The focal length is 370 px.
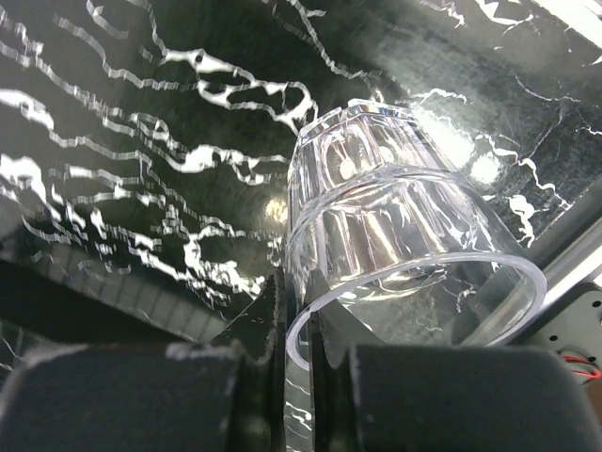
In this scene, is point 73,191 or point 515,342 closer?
point 73,191

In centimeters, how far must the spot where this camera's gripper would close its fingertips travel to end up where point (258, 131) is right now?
12.8

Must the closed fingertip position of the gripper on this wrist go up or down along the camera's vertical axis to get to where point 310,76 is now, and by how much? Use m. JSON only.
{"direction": "up", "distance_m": 0.112}

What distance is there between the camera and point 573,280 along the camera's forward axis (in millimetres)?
268

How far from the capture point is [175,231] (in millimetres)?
283

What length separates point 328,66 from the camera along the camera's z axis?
21.9 centimetres

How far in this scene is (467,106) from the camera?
0.222 m

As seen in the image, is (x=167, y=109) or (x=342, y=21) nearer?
(x=342, y=21)

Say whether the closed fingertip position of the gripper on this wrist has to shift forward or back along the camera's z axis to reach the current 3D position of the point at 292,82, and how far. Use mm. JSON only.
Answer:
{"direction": "forward", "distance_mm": 76}

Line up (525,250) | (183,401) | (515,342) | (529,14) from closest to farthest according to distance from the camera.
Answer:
(183,401), (529,14), (525,250), (515,342)

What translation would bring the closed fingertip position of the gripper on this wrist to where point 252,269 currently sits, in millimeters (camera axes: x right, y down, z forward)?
(-40, 12, 143)

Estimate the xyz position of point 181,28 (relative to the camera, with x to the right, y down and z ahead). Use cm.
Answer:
(-7.4, -12.0, 21.7)

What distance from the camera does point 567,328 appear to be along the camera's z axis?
10.99 inches

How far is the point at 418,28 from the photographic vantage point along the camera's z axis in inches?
8.09

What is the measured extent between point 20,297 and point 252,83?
232mm

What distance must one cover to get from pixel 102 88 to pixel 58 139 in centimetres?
5.5

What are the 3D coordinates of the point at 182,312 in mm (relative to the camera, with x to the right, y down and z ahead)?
(-106, 71, 320)

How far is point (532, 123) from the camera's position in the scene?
0.223 metres

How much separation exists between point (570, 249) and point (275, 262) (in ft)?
0.712

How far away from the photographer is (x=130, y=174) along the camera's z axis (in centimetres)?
26.5

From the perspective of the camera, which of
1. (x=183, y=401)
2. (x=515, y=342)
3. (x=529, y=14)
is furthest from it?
(x=515, y=342)

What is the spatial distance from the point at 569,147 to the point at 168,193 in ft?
0.882

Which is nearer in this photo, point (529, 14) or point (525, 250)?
point (529, 14)

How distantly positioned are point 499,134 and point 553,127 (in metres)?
0.031

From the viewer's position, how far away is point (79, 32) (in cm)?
22.4

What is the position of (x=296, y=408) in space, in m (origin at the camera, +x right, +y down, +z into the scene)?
(-0.008, 0.177, 0.364)
